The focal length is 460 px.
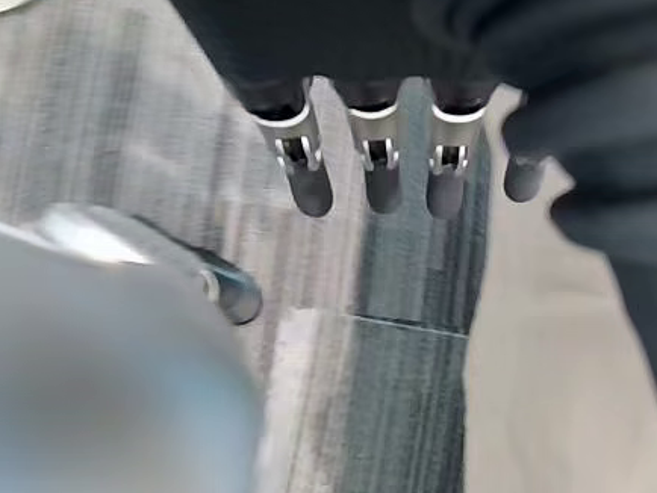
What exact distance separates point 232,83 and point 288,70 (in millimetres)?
16

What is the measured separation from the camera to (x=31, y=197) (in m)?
0.554

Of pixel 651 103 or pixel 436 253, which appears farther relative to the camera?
pixel 436 253

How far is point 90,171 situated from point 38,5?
193 mm

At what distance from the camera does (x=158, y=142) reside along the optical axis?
563mm

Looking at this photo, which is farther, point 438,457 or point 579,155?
point 438,457

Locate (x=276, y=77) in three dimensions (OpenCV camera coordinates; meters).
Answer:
(-0.011, -0.036, 0.099)

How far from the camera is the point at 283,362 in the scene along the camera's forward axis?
22.45 inches

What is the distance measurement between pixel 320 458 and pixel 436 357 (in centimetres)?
18.9

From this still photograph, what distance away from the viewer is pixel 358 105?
140 millimetres

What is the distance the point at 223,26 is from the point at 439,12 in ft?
0.130

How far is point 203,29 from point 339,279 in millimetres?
498

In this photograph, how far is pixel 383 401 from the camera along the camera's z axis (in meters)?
0.584

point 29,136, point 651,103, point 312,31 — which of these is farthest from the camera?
point 29,136

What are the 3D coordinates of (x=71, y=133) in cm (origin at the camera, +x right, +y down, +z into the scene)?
(-28.0, -12.6, 55.5)

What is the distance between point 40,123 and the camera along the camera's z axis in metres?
0.552

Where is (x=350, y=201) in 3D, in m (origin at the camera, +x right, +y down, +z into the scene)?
(0.030, -0.057, 0.584)

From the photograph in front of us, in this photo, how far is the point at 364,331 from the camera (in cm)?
58.0

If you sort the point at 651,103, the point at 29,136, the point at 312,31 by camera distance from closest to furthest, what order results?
the point at 651,103 → the point at 312,31 → the point at 29,136

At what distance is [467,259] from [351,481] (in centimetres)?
31.6

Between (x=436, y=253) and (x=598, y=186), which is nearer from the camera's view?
(x=598, y=186)

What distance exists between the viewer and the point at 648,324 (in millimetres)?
62

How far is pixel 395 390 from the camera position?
0.585 meters
